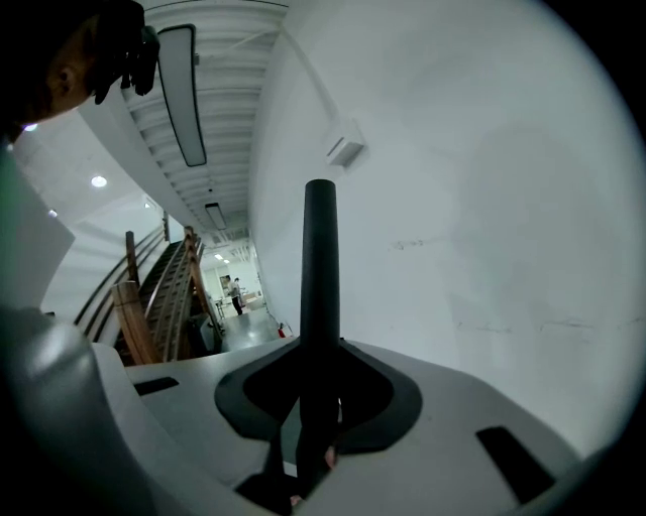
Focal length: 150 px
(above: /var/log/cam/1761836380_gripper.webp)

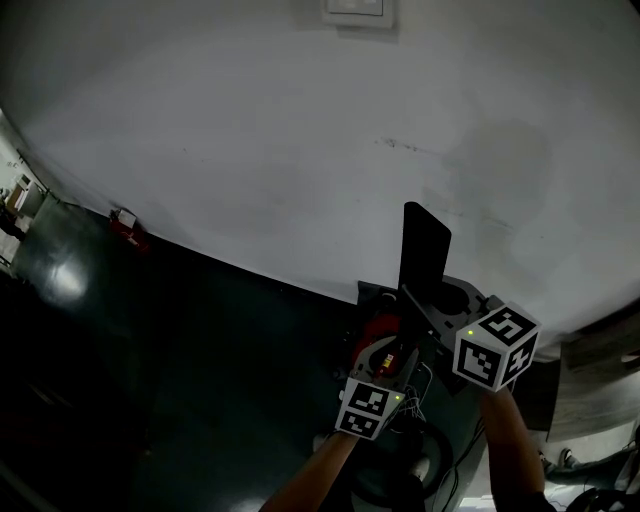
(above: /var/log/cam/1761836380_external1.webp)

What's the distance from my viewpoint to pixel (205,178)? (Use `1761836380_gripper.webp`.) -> 1.65 metres
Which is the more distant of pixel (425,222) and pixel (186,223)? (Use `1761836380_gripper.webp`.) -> pixel (186,223)
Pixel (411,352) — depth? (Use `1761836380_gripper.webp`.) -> 0.29 metres
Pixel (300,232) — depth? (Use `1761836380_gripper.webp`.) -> 0.67 metres
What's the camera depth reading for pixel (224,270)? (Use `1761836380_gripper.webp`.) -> 5.11 metres
